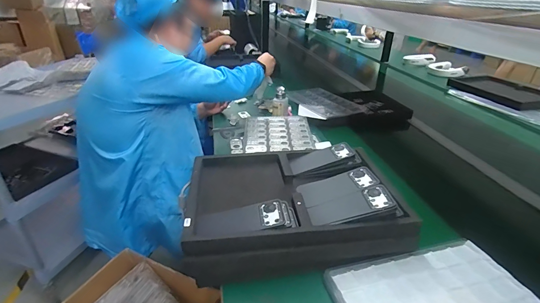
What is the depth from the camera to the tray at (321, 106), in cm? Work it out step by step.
Edge pixels: (287, 96), (365, 108)
True size parallel to the image plane ~ 34.7 cm
Apparent size = sqrt((365 - 287)**2 + (108 - 96)**2) = 79 px
Focal length ~ 300 px
Distance from the camera = focal length * true size / apparent size = 300 * 34.7 / 79 = 131.8 cm
